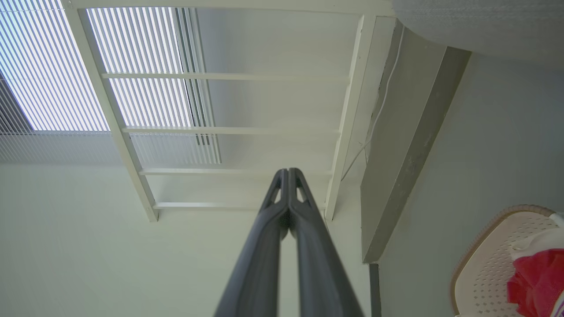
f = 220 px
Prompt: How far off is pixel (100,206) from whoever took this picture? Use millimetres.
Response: 991 mm

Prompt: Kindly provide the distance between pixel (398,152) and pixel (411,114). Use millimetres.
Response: 130 mm

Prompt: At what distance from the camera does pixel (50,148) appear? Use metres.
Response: 1.057 m

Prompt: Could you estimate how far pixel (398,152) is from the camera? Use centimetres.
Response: 71.1 cm

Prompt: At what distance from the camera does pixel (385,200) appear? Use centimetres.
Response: 79.5 cm

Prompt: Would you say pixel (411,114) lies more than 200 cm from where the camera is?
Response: Nope

